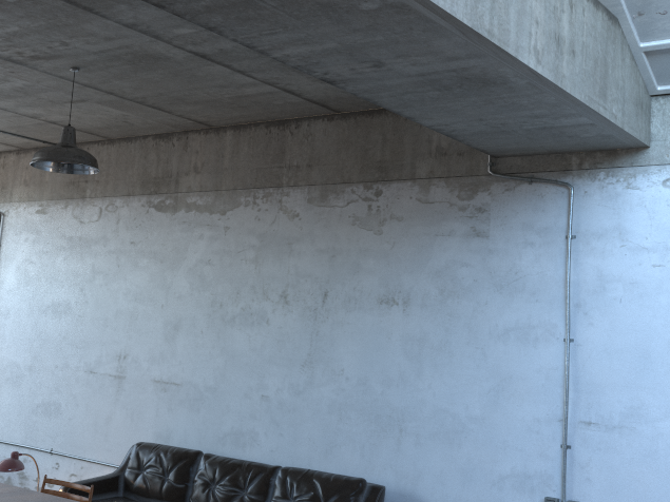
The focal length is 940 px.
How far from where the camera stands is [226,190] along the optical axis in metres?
8.32

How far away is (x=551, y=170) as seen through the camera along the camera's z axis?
6.62 m

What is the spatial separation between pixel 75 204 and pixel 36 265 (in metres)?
0.82

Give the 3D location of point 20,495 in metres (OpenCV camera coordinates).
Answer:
(-2.06, 1.60, 6.11)

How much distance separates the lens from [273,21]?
4.14 metres

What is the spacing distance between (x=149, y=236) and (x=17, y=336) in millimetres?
2117

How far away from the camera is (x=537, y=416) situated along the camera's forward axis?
21.3 ft

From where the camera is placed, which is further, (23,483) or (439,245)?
(23,483)

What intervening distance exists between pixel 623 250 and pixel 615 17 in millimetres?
1534

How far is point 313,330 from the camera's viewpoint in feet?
25.0

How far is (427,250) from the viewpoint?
710cm

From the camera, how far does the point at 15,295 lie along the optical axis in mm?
9846

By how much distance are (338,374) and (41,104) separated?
3.46 meters

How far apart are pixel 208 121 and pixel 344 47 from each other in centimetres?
400

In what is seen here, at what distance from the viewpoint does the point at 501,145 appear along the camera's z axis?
6.43m

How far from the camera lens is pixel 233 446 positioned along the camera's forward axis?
7942 mm

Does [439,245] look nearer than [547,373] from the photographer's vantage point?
No

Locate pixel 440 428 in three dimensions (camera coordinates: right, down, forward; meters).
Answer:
(0.76, 1.28, 6.89)

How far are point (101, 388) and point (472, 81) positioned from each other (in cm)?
544

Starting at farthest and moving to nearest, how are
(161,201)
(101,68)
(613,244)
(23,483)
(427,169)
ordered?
(23,483) > (161,201) > (427,169) > (101,68) > (613,244)

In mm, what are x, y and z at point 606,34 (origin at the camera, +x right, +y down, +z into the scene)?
(1602, -1284, 5572)

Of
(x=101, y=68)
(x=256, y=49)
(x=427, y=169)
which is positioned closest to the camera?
(x=256, y=49)
